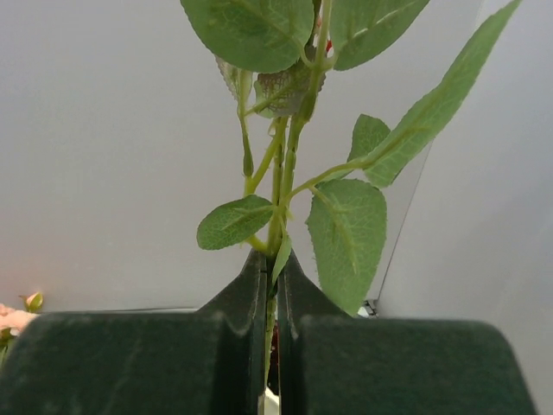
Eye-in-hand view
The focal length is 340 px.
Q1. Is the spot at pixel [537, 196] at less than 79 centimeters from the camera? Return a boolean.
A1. true

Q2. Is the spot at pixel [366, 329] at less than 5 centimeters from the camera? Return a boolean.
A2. true

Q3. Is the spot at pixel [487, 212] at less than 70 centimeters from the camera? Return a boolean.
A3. true

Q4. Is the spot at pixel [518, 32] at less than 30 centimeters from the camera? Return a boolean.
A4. false

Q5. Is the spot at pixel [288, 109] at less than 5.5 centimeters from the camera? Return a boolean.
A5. false

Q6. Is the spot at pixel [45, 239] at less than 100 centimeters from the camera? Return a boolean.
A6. true

